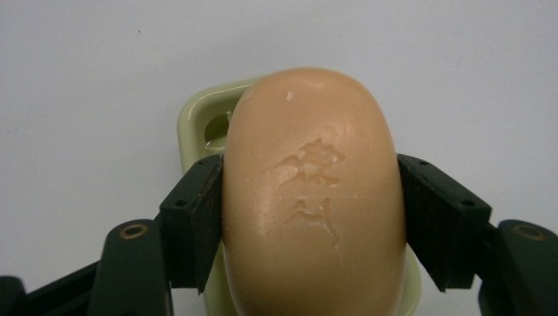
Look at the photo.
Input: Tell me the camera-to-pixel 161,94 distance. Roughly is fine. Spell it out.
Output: Seven inches
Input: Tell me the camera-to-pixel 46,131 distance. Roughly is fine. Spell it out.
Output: Seven inches
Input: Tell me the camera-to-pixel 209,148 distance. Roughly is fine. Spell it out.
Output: Six inches
